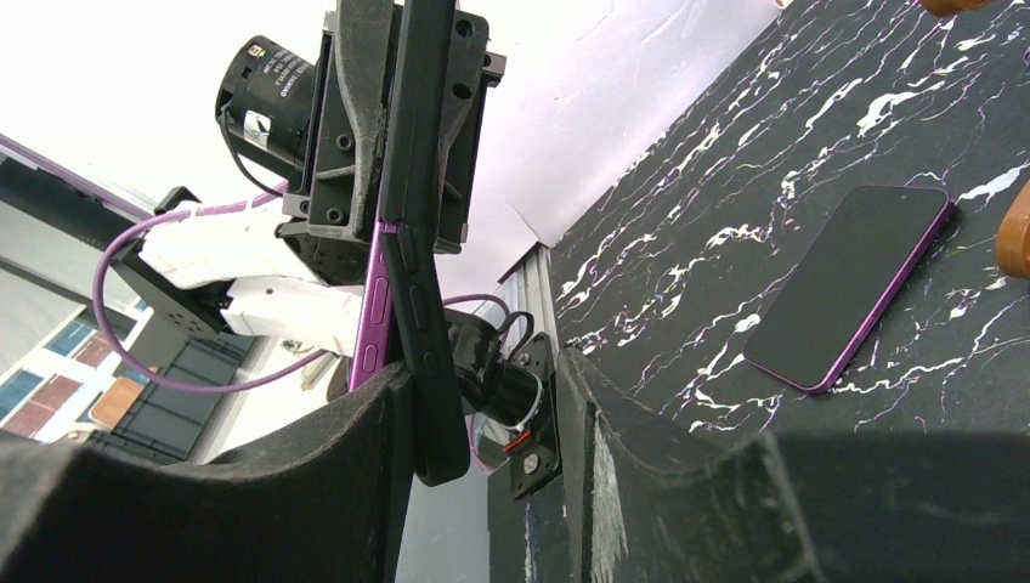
**How long is the phone at pixel 884,224 in reality (meters)? A rough figure will do. Reply in plain English.**
Around 0.15 metres, longest side.

